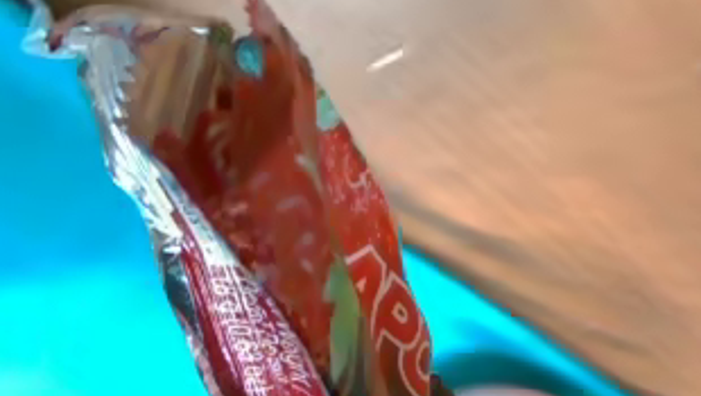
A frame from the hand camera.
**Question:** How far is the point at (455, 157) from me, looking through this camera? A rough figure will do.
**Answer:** 9in

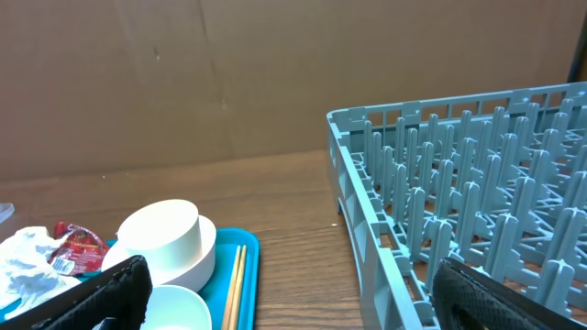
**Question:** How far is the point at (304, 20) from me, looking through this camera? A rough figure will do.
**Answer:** 21in

